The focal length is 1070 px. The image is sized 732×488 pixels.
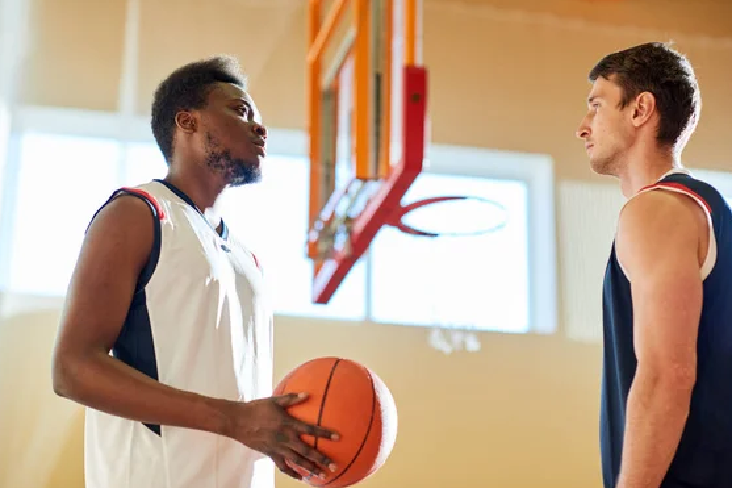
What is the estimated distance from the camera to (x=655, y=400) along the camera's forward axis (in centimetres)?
191

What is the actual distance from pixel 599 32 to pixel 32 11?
3226 millimetres

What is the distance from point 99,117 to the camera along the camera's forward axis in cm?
547

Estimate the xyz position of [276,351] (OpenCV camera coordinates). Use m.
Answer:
(-0.45, 0.54, 5.36)

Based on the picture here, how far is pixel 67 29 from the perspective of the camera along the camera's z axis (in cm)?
555

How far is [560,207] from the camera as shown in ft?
19.5

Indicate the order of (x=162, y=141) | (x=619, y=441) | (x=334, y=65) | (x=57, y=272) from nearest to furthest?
(x=619, y=441) → (x=162, y=141) → (x=334, y=65) → (x=57, y=272)

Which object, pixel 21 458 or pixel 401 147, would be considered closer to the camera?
pixel 401 147

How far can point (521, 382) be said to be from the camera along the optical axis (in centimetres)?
561

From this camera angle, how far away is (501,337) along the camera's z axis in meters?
5.66

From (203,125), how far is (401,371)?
9.48ft

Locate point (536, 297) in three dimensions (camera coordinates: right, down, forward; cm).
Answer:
(92, 29, 579)

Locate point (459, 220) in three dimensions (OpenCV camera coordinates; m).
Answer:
(0.44, -0.11, 5.04)

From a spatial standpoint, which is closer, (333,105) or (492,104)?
(333,105)

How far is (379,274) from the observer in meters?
5.59

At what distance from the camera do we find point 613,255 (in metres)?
2.13

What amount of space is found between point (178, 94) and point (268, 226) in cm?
261

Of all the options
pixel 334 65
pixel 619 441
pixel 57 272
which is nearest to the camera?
pixel 619 441

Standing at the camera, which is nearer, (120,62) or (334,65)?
(334,65)

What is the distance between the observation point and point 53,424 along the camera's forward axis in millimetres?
5027

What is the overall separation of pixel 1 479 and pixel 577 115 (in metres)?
3.63

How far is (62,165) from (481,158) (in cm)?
224

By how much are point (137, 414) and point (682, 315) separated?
3.54 ft
